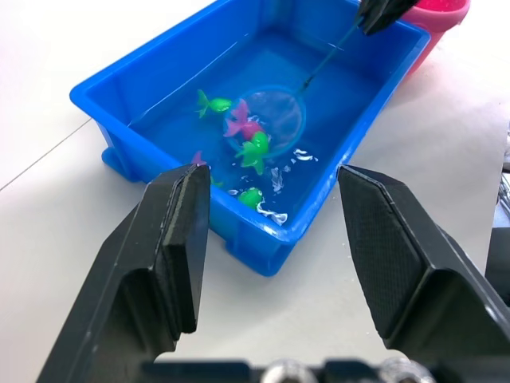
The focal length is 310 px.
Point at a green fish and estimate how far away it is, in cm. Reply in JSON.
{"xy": [218, 105], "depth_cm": 28.0}
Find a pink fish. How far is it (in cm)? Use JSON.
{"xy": [249, 128], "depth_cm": 26.4}
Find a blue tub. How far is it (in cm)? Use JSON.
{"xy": [240, 45], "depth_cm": 33.8}
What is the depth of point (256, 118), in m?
0.28
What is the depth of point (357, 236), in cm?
8.3
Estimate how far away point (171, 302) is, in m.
0.06
